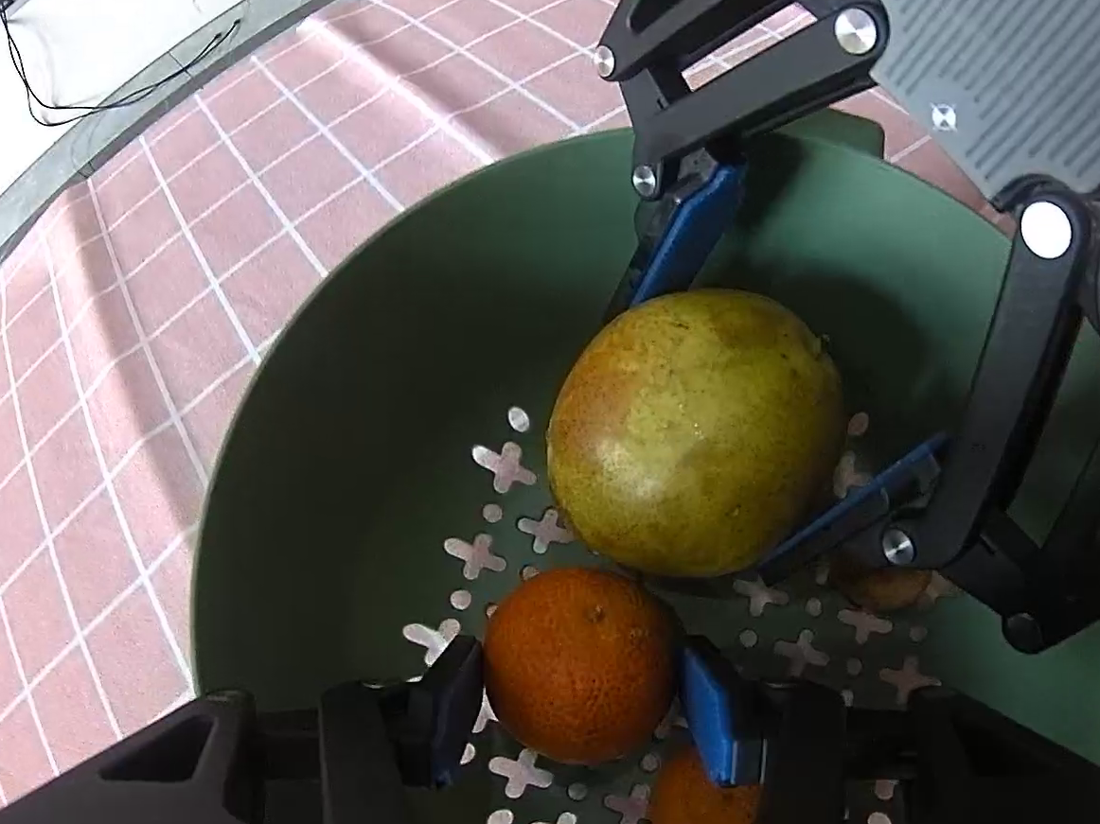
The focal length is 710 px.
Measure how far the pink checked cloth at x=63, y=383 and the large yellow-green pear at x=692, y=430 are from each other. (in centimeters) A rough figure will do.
My estimate is 28 cm.
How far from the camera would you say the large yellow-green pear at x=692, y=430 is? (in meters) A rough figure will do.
Depth: 0.13 m.
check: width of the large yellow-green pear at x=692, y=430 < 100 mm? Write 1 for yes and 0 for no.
1
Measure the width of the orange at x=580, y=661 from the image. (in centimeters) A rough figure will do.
Looks like 4 cm.
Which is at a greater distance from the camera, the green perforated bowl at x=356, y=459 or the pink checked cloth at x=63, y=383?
Farther: the pink checked cloth
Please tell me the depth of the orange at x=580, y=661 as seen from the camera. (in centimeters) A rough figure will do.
14 cm from the camera.
